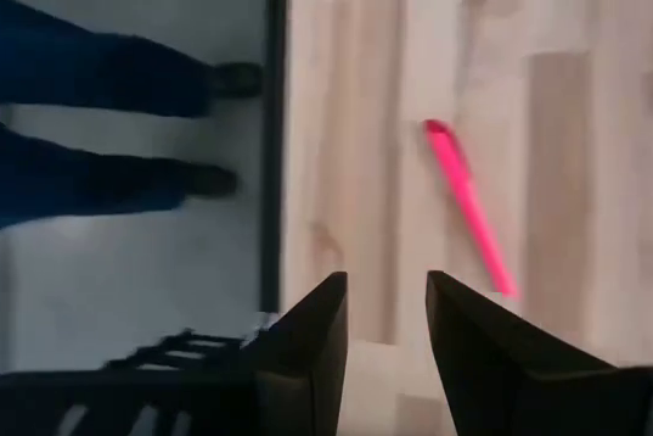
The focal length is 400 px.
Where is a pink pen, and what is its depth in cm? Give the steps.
Position in the image: (452, 163)
Endpoints: (434, 120), (512, 296)
Size in pixels = sqrt((512 - 434)^2 + (296 - 120)^2) = 193 px
Actual size ≈ 14.0 cm
Depth = focal length * actual size / size in pixels = 400 * 14.0 / 193 = 29.0 cm
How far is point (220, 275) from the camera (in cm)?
125.8
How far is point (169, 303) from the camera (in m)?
1.312
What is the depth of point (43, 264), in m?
1.451
